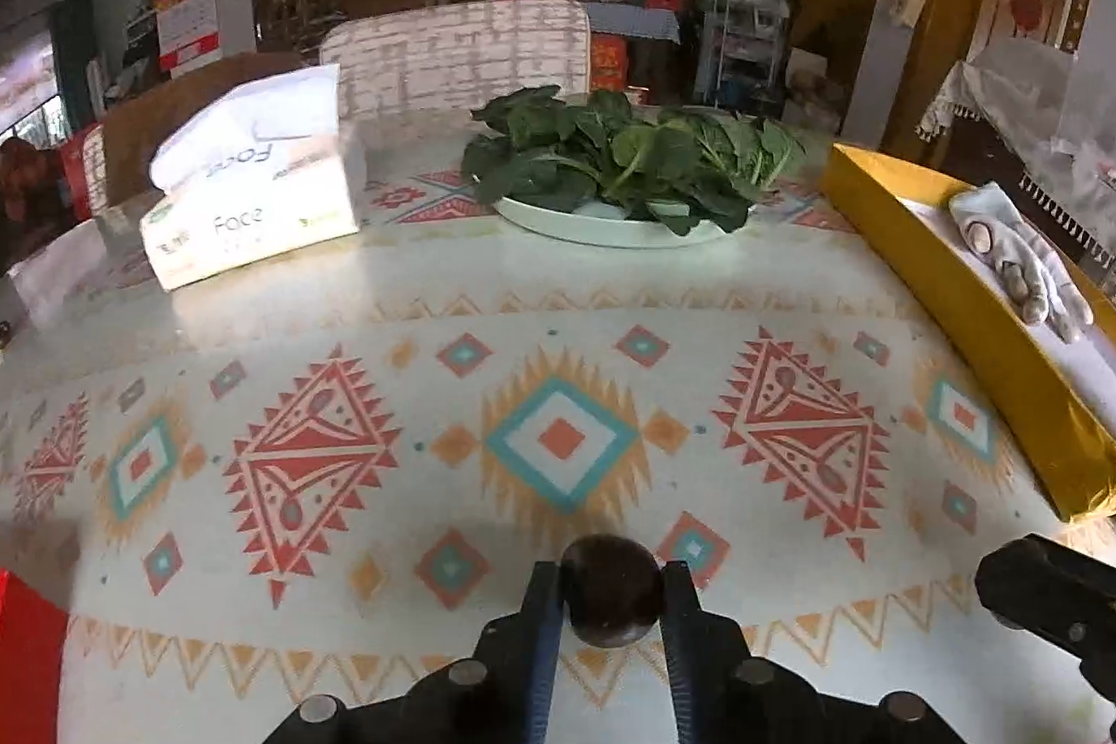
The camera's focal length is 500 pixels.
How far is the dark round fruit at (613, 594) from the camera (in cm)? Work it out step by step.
Physical size ≈ 2.8 cm
Opposite edges: (607, 534), (619, 646)
Apparent size = √((619 - 607)² + (646 - 534)²) = 113 px
Depth = focal length · physical size / apparent size = 500 · 2.8 / 113 = 12.4 cm
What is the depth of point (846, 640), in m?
0.130
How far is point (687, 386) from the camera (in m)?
0.187
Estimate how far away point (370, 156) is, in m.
0.329
